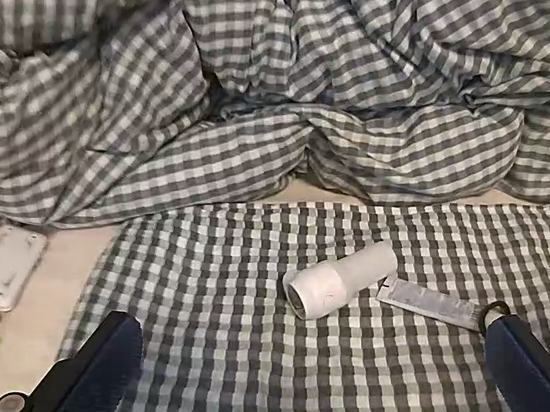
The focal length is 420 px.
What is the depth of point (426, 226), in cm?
43.2
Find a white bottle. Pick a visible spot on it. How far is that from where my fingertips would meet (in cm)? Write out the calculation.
Where the fingertips would meet: at (312, 306), depth ≈ 13.1 cm
White bottle: at (339, 284), depth ≈ 33.7 cm
Forward = object depth - fingertip depth = 33.7 - 13.1 = 20.6 cm
Right of the fingertips ≈ 2.2 cm
Down from the fingertips ≈ 3.6 cm
Straight-line distance = √(forward² + right² + down²) = √(20.6² + 2.2² + 3.6²) = 21.0 cm
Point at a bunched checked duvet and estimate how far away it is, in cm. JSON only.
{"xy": [329, 39], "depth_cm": 41.0}
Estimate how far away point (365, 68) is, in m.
0.419
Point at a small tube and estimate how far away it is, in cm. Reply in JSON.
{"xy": [431, 303], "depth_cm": 35.4}
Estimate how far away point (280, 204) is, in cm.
44.7
